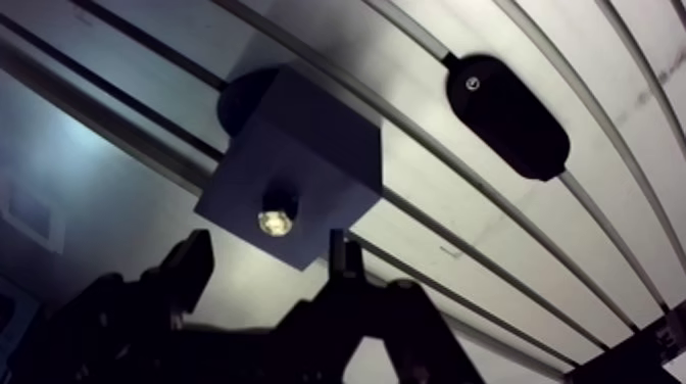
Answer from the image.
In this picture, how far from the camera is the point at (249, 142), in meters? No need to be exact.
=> 0.18 meters
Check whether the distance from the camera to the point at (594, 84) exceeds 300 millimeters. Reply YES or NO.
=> NO
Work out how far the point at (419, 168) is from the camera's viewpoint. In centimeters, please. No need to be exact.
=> 26 centimeters
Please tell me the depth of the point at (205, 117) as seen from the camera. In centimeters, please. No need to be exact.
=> 25 centimeters
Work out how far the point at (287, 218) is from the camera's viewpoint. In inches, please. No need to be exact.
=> 8 inches
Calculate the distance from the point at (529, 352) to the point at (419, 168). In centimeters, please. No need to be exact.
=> 31 centimeters
